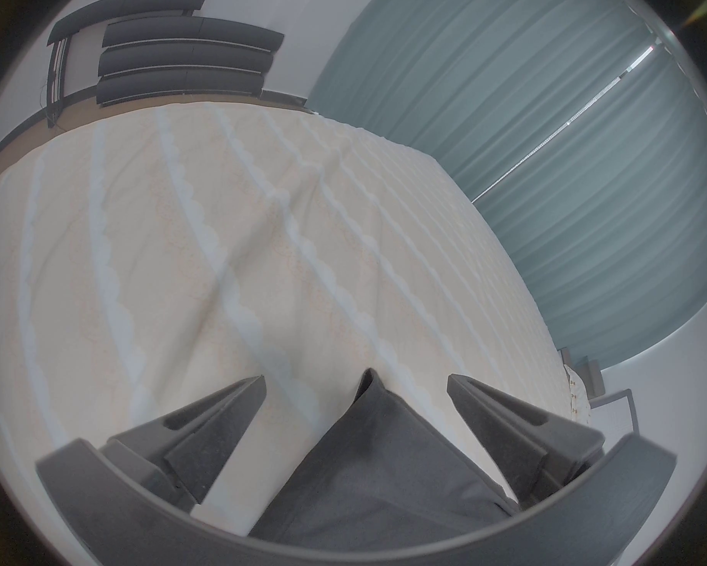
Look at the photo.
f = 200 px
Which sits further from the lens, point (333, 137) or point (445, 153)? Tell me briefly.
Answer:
Point (445, 153), I'd say.
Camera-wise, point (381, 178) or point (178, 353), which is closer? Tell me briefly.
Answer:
I'd say point (178, 353).
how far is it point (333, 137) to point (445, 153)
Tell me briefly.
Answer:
It's about 108.5 centimetres.
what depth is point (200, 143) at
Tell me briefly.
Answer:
It's about 14.6 centimetres away.
